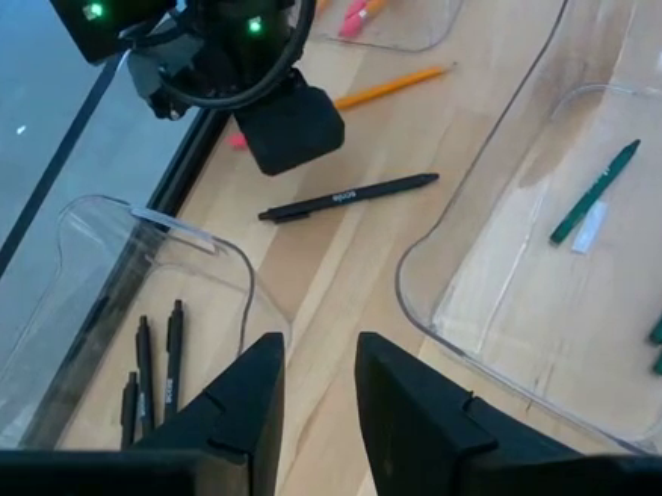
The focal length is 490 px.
> Would lining up on the pen bin located at (541,310) mean heading right? Reply YES or NO.
YES.
> The pen bin located at (541,310): how far in front of the fingers, along the direction the hand points, in millimeters?
200 mm.
